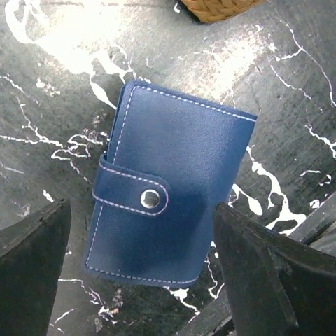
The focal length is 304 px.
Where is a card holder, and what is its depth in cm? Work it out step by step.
Location: (172, 186)
Edges: (132, 284), (192, 96)
Size in pixels = √((192 − 132)² + (284 − 96)²) = 197 px
True size ≈ 10.6 cm
Depth = focal length × true size ÷ size in pixels = 304 × 10.6 ÷ 197 = 16.4 cm
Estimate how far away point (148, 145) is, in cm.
14.6
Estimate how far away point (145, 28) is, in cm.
15.7
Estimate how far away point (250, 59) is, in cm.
16.9
